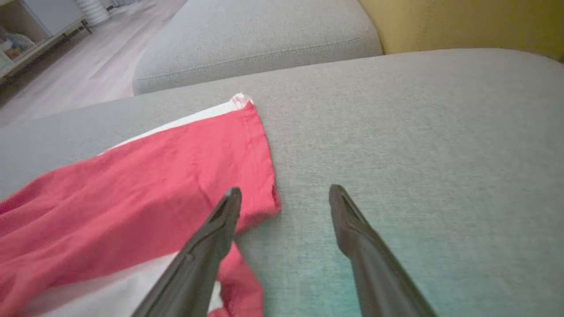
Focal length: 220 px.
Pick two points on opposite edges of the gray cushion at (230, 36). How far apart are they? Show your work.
True size ≈ 50.0 cm
Edge pixels: (146, 50), (365, 14)
Apparent size = √((365 - 146)² + (50 - 14)²) = 222 px
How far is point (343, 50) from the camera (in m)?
0.409
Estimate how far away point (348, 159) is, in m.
0.169
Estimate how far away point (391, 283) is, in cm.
6.1
